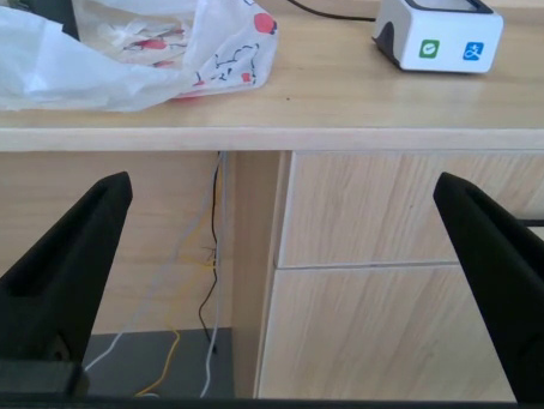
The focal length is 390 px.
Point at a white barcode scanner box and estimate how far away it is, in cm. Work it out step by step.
Pixel: (437, 32)
Edges: (376, 25), (501, 31)
Apparent size = sqrt((501 - 376)**2 + (31 - 25)**2) = 125 px
True size ~ 12.5 cm
Distance from the camera = focal length * true size / apparent size = 390 * 12.5 / 125 = 39.0 cm
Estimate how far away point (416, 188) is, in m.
0.336
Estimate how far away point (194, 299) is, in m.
1.090
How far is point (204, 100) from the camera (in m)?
0.316
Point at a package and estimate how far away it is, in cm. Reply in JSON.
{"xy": [179, 35], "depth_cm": 38.1}
